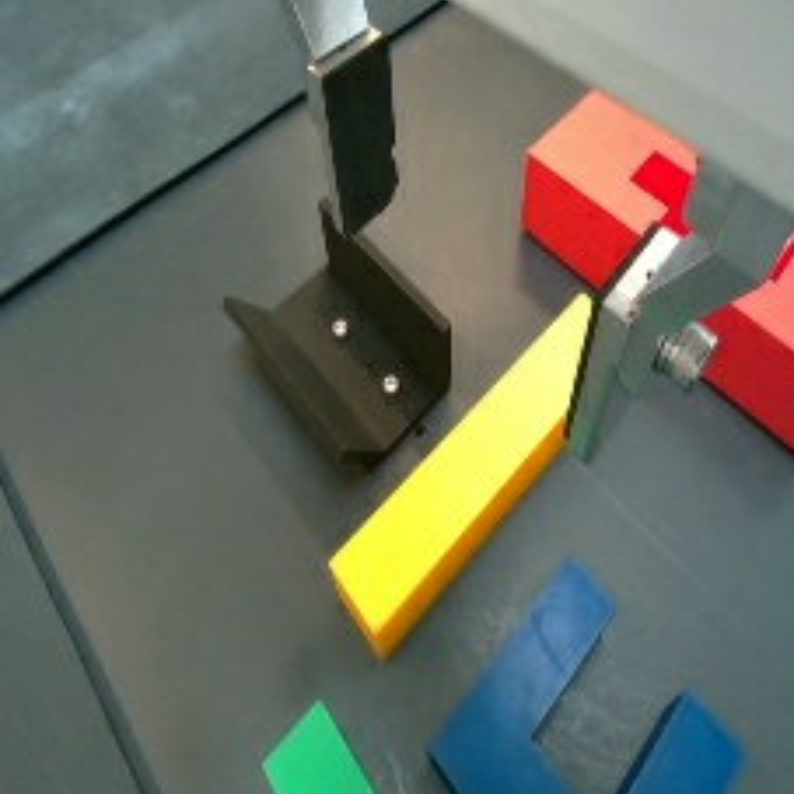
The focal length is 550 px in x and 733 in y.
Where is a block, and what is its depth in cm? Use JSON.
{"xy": [410, 547], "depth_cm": 27.2}
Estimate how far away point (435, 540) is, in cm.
27.4
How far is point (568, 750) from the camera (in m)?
0.27
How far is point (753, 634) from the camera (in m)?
0.29
